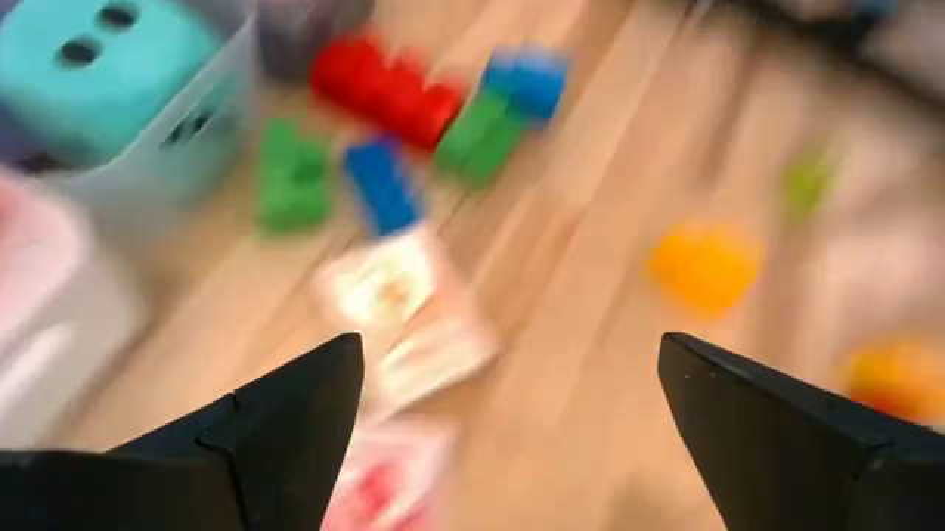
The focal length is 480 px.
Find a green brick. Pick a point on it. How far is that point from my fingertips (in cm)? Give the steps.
Where the fingertips would meet: at (520, 353), depth ≈ 11.0 cm
Green brick: at (293, 205), depth ≈ 27.1 cm
Forward = object depth − fingertip depth = 27.1 − 11.0 = 16.1 cm
Right of the fingertips ≈ -11.4 cm
Down from the fingertips ≈ -5.6 cm
Distance = √(forward² + right² + down²) = √(16.1² + (-11.4)² + (-5.6)²) = 20.5 cm
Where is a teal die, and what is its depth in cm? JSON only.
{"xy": [99, 56], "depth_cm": 21.7}
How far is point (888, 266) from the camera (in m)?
0.392
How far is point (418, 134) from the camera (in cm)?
31.3
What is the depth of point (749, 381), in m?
0.078
